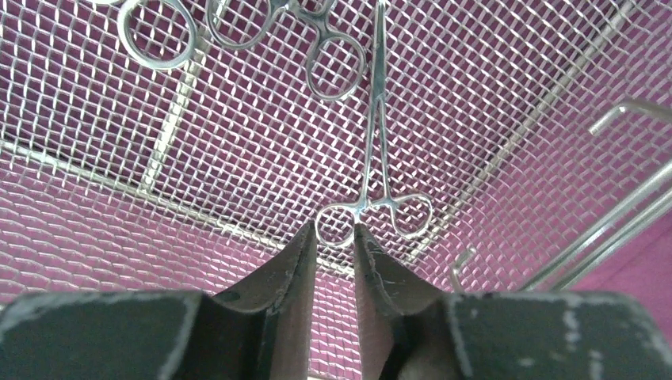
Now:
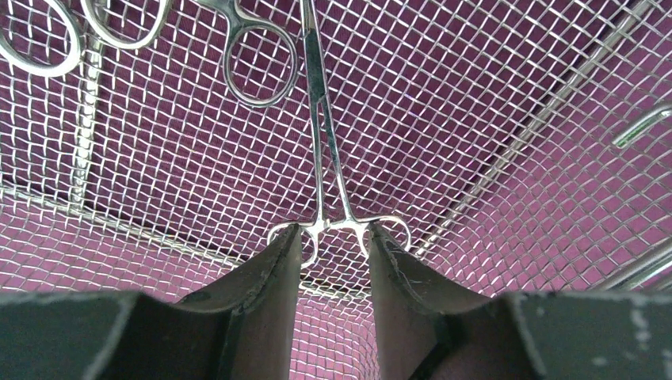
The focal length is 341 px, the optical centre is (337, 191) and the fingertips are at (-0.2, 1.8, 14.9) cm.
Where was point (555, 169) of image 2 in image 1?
[542, 156]
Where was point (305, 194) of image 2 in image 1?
[352, 178]
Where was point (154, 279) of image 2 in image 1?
[207, 257]
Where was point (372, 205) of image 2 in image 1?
[404, 187]
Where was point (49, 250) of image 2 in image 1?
[117, 228]
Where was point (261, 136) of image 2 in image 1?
[323, 126]
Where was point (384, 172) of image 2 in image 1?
[416, 158]
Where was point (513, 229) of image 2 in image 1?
[511, 206]
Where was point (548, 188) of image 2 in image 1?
[539, 170]
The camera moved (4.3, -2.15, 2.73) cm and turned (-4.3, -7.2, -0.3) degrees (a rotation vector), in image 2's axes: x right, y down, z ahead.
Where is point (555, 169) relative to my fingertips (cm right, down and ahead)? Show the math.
In image 1: (542, 156)
Lens distortion: small
Without the rotation = (542, 156) rotated by (4.3, 7.2, 0.3) degrees = (609, 127)
Disparity in x = 609 − 555 = 54 px
Pixels from centre = 609 − 337 = 272 px
Depth = (focal length × move right − pixels from centre × move ahead) ÷ disparity = (341 × 4.3 − 272 × 2.73) ÷ 54 = (1466.3 − 742.56) ÷ 54 = 723.74 ÷ 54 = 13.4 cm
Right of the camera = (x − centre x) × depth ÷ focal length = (555 − 337) × 13.4 ÷ 341 = 8.6 cm
Down from the camera = (y − centre y) × depth ÷ focal length = (169 − 191) × 13.4 ÷ 341 = -0.9 cm
Offset = (right, down, depth) − fingertips = (8.6, -0.9, 13.4) − (-0.2, 1.8, 14.9) = (8.8, -2.7, -1.5) cm
Between the fingers? no
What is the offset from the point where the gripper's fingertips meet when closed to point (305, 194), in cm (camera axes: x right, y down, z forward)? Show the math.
In image 1: (352, 178)
Lens distortion: small
Without the rotation = (352, 178) rotated by (4.3, 7.2, 0.3) degrees = (396, 152)
Disparity in x = 396 − 305 = 91 px
Pixels from centre = 396 − 337 = 59 px
Depth = (focal length × move right − pixels from centre × move ahead) ÷ disparity = (341 × 4.3 − 59 × 2.73) ÷ 91 = (1466.3 − 161.07) ÷ 91 = 1305.23 ÷ 91 = 14.3 cm
Right of the camera = (x − centre x) × depth ÷ focal length = (305 − 337) × 14.3 ÷ 341 = -1.3 cm
Down from the camera = (y − centre y) × depth ÷ focal length = (194 − 191) × 14.3 ÷ 341 = 0.1 cm
Offset = (right, down, depth) − fingertips = (-1.3, 0.1, 14.3) − (-0.2, 1.8, 14.9) = (-1.1, -1.7, -0.6) cm
Between the fingers? maybe
